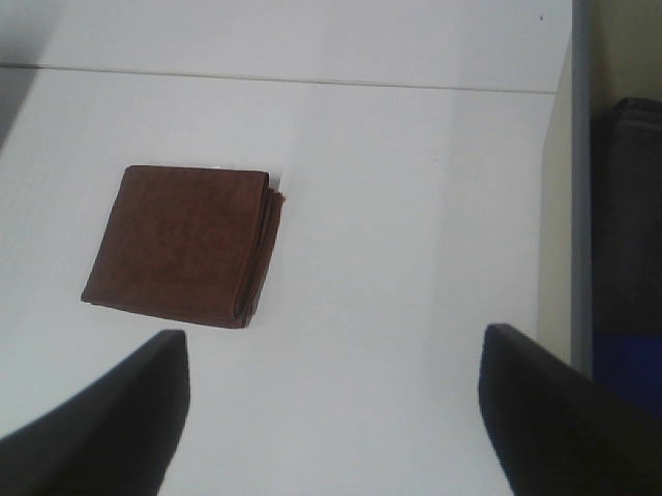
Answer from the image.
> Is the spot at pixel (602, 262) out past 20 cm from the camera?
yes
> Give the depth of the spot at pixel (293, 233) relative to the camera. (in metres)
approximately 0.514 m
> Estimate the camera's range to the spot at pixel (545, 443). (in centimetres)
approximately 9.1 cm
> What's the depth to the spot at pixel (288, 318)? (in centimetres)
approximately 48.1 cm
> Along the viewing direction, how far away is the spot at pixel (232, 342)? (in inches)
approximately 19.0 in
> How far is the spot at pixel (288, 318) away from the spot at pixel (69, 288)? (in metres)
approximately 0.235 m
